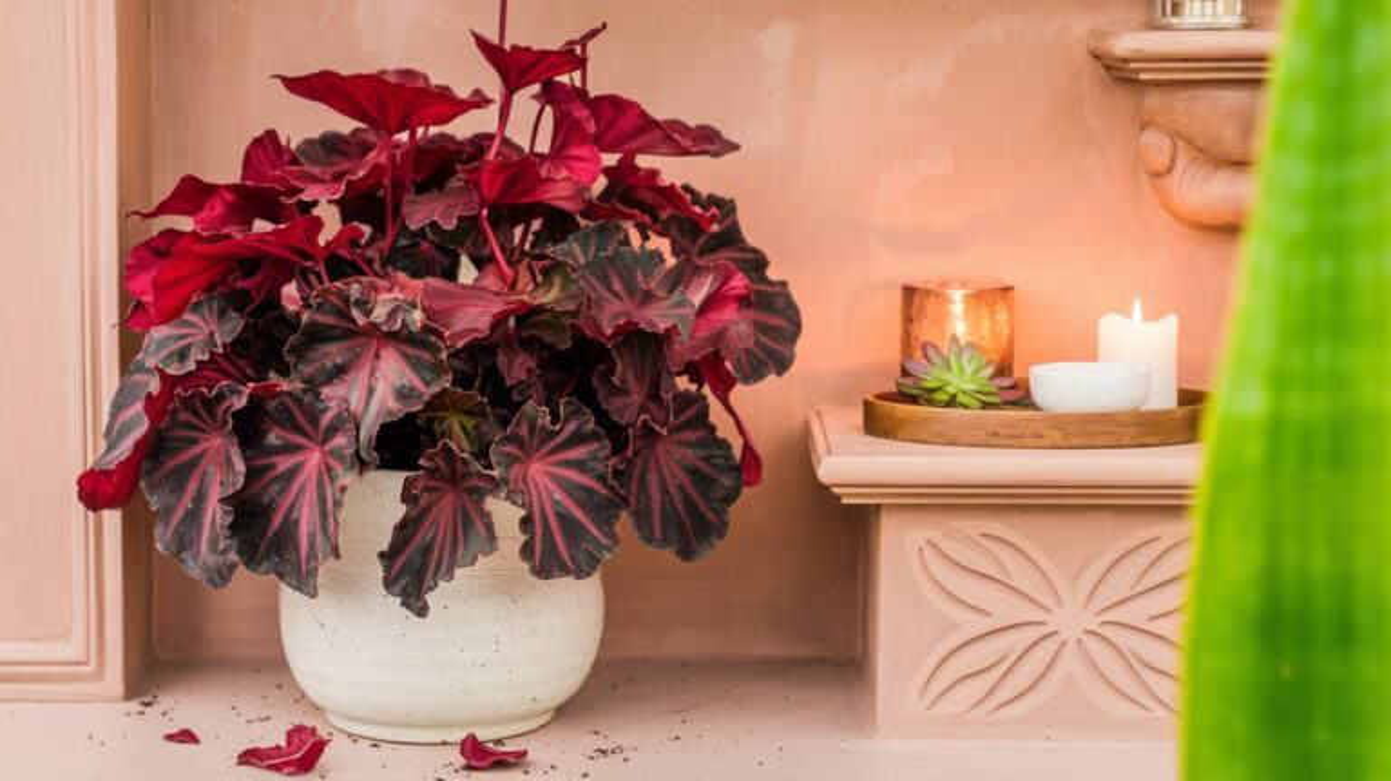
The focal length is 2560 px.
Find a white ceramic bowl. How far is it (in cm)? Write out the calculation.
Position in the image: (1089, 386)
Edge pixels: (1029, 386), (1149, 386)
Size in pixels = 1149 - 1029 = 120 px
True size ≈ 9.9 cm
Distance = focal length · true size / size in pixels = 2560 · 9.9 / 120 = 211.2 cm
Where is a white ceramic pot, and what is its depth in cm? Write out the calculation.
Position in the image: (448, 649)
Edge pixels: (281, 617), (593, 653)
Size in pixels = √((593 - 281)² + (653 - 617)²) = 314 px
True size ≈ 25.1 cm
Distance = focal length · true size / size in pixels = 2560 · 25.1 / 314 = 204.6 cm
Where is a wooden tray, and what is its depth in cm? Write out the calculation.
Position in the image: (1035, 424)
Edge pixels: (864, 421), (1198, 428)
Size in pixels = √((1198 - 864)² + (428 - 421)²) = 334 px
True size ≈ 27.5 cm
Distance = focal length · true size / size in pixels = 2560 · 27.5 / 334 = 210.8 cm
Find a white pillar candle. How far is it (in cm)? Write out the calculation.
Position in the image: (1145, 352)
Edge pixels: (1112, 314), (1178, 404)
Size in pixels = √((1178 - 1112)² + (404 - 314)²) = 112 px
True size ≈ 9.5 cm
Distance = focal length · true size / size in pixels = 2560 · 9.5 / 112 = 217.1 cm
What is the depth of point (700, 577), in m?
2.382
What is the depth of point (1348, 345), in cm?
93.4
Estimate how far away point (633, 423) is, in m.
2.035
